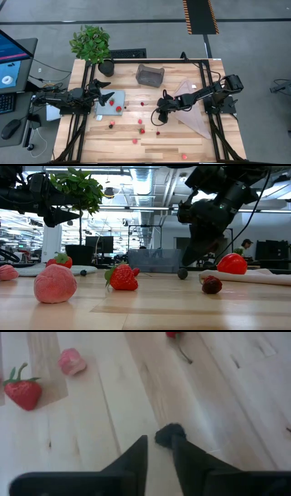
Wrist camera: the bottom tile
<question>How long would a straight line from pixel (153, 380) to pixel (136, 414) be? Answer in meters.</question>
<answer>approx. 0.041 m</answer>
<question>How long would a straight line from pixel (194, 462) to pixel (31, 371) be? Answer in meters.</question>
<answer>approx. 0.230 m</answer>
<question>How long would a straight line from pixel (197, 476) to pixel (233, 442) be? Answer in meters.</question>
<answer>approx. 0.086 m</answer>
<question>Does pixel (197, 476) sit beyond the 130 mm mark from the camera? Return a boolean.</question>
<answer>false</answer>
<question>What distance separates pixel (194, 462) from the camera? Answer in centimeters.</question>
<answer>approx. 6.7 cm</answer>
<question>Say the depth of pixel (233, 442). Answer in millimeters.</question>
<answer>approx. 130 mm</answer>
